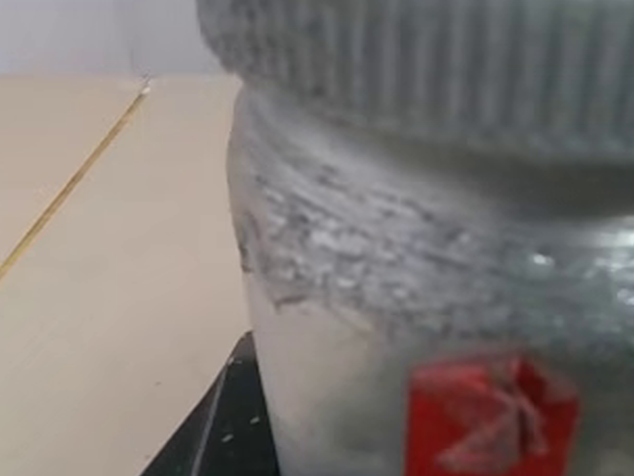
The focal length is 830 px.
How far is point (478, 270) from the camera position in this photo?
0.169 ft

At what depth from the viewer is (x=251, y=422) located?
70mm

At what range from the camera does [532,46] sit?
0.154 feet

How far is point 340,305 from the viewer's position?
0.179 feet

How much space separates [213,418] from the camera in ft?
0.233

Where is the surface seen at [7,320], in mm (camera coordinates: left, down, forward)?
(131, 36, 364)

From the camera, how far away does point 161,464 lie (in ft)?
0.223

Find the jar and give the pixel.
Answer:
[539, 429]

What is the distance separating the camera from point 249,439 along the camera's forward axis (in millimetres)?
68

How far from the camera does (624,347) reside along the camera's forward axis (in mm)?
50

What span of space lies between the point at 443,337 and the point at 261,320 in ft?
0.045

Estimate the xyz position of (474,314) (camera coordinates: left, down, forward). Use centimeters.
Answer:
(-1.0, 0.5, 5.2)
